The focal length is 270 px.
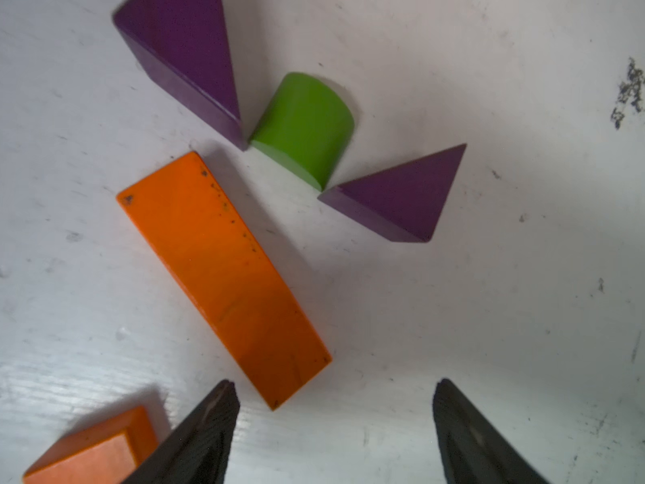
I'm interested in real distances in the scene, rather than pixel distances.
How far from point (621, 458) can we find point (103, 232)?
32.0 cm

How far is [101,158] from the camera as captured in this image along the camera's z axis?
3.98 inches

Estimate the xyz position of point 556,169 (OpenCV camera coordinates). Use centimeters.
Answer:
(14.1, -4.1, 15.6)

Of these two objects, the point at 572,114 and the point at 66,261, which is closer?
the point at 66,261

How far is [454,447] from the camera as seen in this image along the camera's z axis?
0.263 ft

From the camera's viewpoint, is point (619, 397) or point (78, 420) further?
point (619, 397)

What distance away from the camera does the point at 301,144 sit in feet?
0.331

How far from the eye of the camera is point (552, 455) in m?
0.157

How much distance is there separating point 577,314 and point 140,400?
0.234 metres

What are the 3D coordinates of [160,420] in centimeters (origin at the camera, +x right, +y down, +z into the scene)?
(-6.1, 6.3, 10.7)

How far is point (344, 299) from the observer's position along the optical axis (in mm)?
124

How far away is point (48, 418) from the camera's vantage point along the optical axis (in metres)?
0.098

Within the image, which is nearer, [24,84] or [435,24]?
[24,84]

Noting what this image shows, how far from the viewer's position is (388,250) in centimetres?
12.9

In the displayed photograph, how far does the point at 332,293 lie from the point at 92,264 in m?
0.090

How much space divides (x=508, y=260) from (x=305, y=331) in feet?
0.396

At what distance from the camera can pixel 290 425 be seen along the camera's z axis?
0.119 meters

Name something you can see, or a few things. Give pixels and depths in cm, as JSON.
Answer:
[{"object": "orange block", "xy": [223, 272], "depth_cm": 9.8}]
